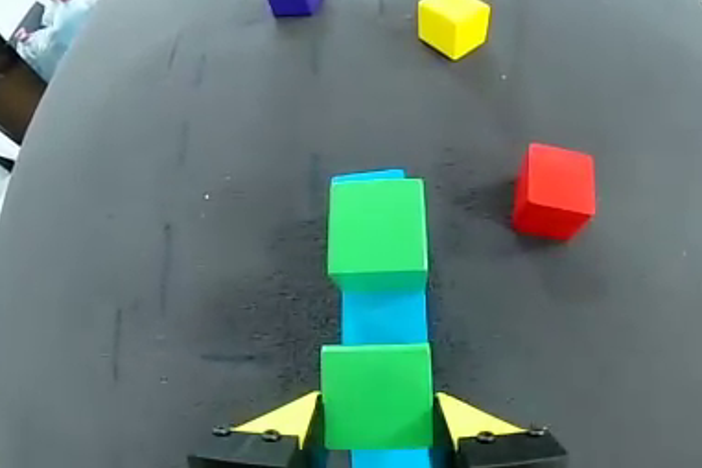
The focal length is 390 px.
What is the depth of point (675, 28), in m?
0.215
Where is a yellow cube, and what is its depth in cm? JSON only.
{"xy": [452, 17], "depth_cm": 18.4}
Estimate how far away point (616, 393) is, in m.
0.144
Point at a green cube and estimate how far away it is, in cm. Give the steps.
Position in the image: (378, 386)
Edges: (323, 397), (432, 395)
Apparent size = sqrt((432 - 323)^2 + (397 - 395)^2) = 109 px
Actual size ≈ 2.9 cm
Depth = focal length * actual size / apparent size = 390 * 2.9 / 109 = 10.4 cm
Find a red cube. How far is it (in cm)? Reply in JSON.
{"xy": [553, 188], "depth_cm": 14.7}
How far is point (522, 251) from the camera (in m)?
0.170
